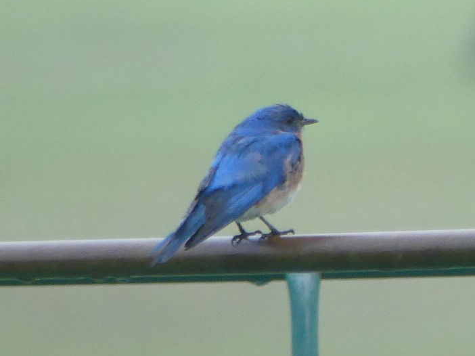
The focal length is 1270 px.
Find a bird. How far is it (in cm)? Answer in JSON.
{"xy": [245, 180], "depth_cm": 84.0}
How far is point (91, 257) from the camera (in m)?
0.598
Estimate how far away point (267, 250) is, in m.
0.607
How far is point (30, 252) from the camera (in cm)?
60.1
